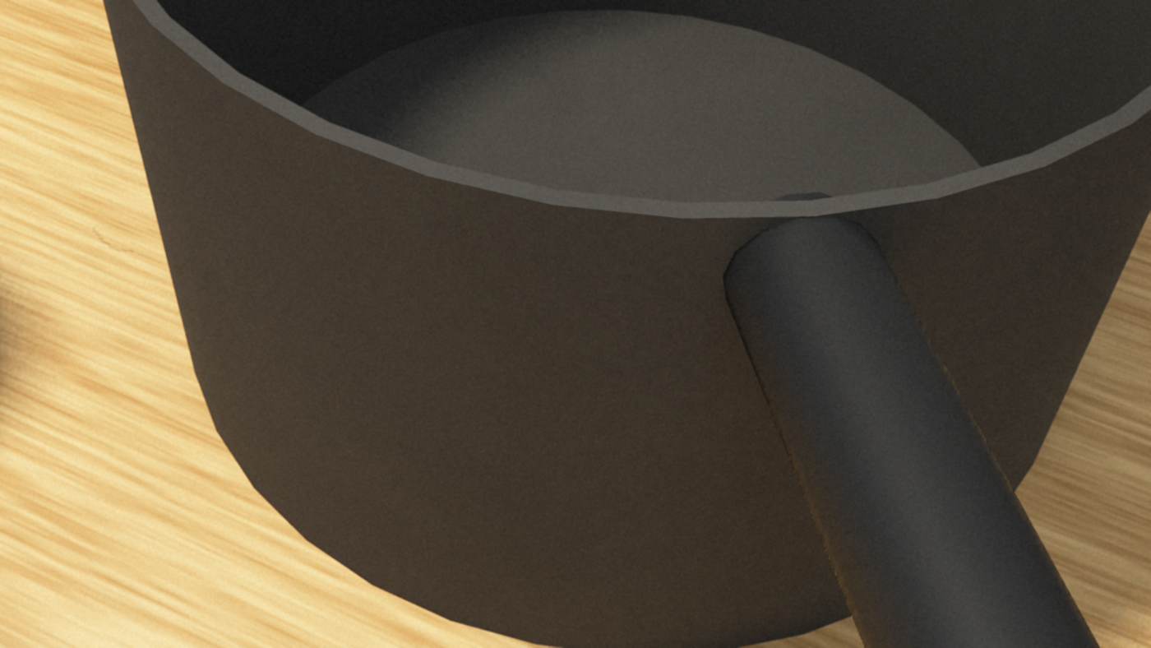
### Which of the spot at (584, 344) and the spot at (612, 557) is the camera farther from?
the spot at (612, 557)

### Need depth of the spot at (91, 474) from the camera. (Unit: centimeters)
32.1 cm

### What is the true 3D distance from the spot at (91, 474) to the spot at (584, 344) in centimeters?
13.4 cm

